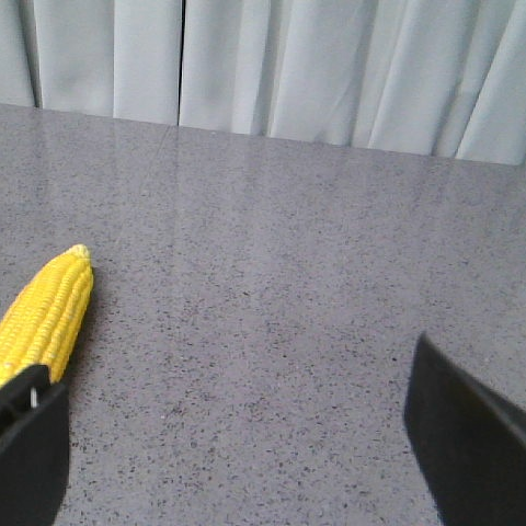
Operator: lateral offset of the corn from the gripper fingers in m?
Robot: 0.119 meters to the left.
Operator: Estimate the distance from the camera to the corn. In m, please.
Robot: 0.333 meters.
